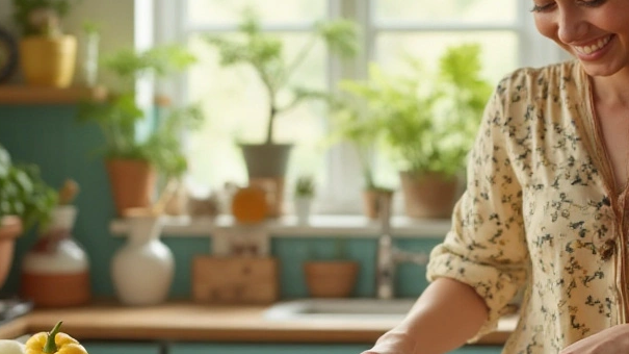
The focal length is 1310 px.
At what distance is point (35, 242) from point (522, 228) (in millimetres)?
2173

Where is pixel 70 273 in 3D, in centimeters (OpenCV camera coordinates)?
(-71, 28, 381)

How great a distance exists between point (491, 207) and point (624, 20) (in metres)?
0.43

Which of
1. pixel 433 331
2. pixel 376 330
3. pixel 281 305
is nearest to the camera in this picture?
pixel 433 331

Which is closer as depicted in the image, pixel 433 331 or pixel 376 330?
pixel 433 331

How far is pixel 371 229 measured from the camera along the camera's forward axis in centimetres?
397

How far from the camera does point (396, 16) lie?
425 cm

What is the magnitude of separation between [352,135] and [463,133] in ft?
1.10

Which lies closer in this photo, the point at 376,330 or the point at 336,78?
the point at 376,330

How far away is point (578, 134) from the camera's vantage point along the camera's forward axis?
205 cm

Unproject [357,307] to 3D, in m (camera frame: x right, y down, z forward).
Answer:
(0.13, 0.39, 3.87)

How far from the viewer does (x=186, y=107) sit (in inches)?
160

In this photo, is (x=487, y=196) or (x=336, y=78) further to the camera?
(x=336, y=78)

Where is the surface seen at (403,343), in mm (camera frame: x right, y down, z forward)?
(130, 241, 1895)

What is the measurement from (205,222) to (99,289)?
15.8 inches

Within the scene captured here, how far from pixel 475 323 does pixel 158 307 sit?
182 centimetres

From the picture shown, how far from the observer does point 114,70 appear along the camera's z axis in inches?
154

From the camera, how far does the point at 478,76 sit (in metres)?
3.98

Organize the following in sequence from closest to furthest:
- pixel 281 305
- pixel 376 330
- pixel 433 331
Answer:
pixel 433 331 → pixel 376 330 → pixel 281 305

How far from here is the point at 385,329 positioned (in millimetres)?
3223

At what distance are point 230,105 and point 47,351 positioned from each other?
261 cm

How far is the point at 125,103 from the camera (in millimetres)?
3924

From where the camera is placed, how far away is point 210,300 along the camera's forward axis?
3.94 metres
